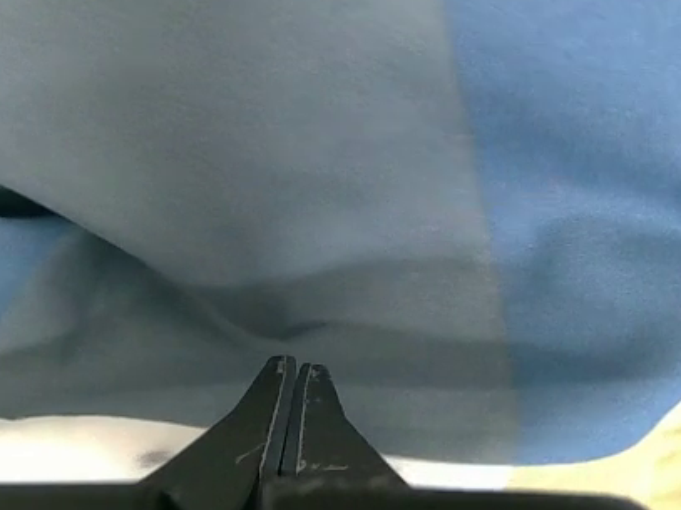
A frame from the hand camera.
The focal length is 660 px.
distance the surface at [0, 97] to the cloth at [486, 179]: 12.8cm
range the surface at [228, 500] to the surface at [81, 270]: 12.8cm
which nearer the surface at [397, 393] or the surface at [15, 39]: the surface at [15, 39]
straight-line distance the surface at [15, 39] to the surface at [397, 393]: 13.9cm
